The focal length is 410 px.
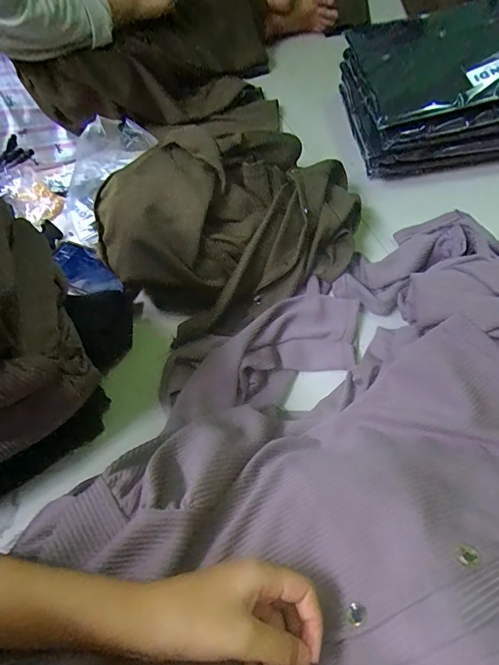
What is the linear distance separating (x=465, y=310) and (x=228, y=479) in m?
0.271

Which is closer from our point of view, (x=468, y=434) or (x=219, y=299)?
(x=468, y=434)

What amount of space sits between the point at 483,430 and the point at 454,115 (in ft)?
1.452

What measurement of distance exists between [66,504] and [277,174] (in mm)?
444

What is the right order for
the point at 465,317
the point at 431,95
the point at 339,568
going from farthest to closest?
the point at 431,95 > the point at 465,317 > the point at 339,568

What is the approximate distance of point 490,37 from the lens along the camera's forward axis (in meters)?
0.588

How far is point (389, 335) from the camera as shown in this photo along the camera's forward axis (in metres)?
0.502

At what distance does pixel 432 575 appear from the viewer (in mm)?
267

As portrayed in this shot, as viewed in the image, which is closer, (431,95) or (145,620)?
(145,620)

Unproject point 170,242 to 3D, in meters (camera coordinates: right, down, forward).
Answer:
(-0.099, -0.112, 0.513)

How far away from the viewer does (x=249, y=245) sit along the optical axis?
1.723 ft

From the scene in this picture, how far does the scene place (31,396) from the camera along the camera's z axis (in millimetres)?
350

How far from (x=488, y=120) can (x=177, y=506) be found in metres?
0.623

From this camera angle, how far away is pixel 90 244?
646 millimetres

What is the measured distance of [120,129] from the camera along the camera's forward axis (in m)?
0.610

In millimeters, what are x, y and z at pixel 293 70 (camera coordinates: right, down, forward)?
(88, -525, 828)

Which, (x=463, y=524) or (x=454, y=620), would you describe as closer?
(x=454, y=620)

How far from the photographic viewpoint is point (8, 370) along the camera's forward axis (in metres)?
0.327

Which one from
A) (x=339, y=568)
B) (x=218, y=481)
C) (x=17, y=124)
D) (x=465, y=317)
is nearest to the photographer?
(x=339, y=568)

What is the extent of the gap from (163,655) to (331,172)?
0.544 meters

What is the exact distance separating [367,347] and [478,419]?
0.177 m

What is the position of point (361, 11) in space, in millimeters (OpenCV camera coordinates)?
(299, -861, 1106)

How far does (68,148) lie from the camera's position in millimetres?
764
